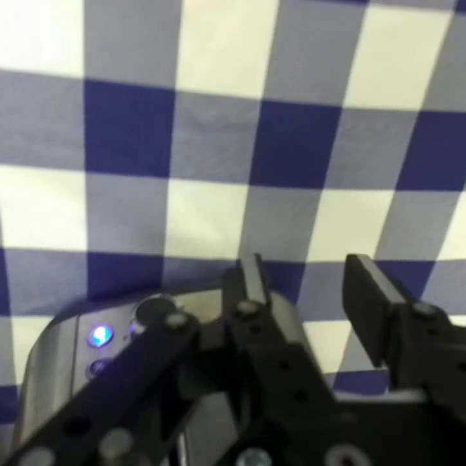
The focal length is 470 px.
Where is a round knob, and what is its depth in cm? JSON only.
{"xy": [148, 309], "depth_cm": 21.1}
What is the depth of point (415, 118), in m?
0.227
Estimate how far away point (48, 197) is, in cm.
22.1
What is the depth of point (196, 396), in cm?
11.9
